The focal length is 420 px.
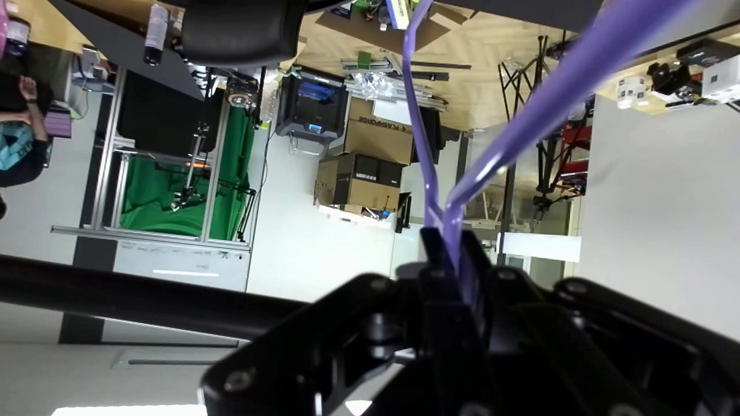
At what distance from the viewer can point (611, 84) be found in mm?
1647

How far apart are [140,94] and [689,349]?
2778 millimetres

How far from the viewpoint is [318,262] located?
4.397 meters

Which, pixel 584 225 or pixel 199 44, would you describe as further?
pixel 584 225

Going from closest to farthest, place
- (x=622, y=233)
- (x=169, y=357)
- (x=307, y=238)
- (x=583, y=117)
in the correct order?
(x=622, y=233), (x=583, y=117), (x=169, y=357), (x=307, y=238)

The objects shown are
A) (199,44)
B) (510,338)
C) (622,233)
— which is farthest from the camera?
(622,233)

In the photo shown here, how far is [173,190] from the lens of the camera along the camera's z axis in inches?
154.41

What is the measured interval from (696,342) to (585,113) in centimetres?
314.8

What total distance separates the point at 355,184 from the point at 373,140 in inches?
18.75

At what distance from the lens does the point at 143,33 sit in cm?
147.6

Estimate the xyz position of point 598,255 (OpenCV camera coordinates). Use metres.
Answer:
(1.108, 0.219, 2.077)

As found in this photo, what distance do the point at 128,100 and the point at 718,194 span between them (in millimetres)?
2828

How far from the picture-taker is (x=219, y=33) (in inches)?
32.26

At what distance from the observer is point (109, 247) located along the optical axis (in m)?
3.774

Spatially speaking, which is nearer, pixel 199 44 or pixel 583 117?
pixel 199 44

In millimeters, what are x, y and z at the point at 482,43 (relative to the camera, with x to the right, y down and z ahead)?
(740, -1118, 2839)

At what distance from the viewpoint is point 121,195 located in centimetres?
303.0

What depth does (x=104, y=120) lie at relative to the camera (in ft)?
12.434

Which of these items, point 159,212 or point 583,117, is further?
point 159,212

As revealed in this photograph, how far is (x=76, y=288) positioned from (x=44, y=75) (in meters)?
4.101

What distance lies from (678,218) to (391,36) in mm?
1654

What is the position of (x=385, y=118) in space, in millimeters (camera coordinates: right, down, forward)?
(128, -880, 4036)

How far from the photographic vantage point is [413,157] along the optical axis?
13.661 feet
